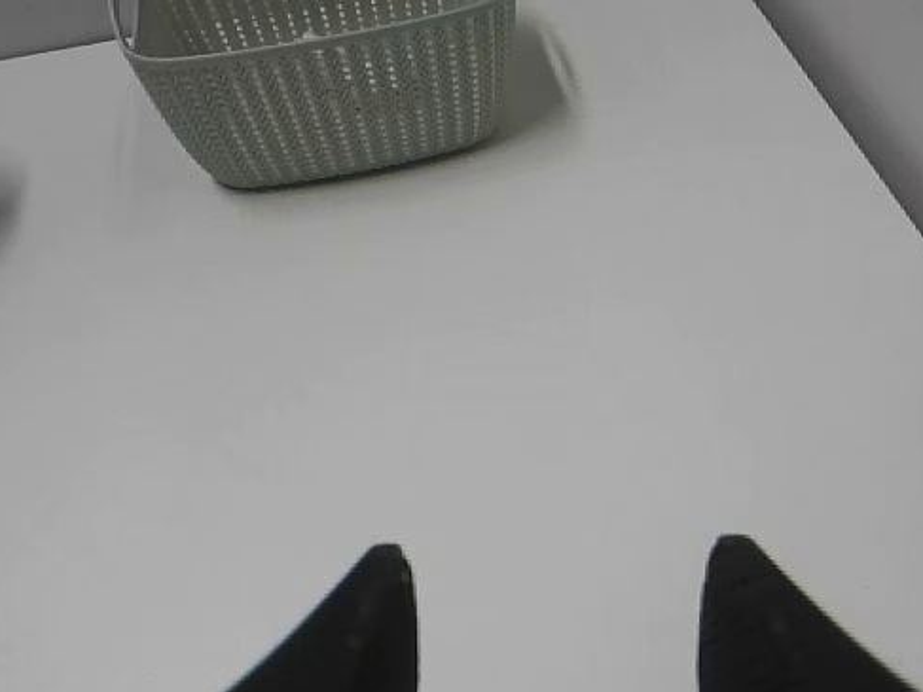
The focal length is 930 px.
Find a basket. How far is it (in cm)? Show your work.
Pixel: (277, 93)
Endpoints: (148, 93), (503, 93)
Apparent span = 503 - 148 = 355 px
Real span: about 17.2 cm
Depth = focal length * real span / apparent span = 930 * 17.2 / 355 = 45.1 cm
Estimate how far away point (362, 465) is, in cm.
38.9
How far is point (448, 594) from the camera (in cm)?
35.1
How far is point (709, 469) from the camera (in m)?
0.378
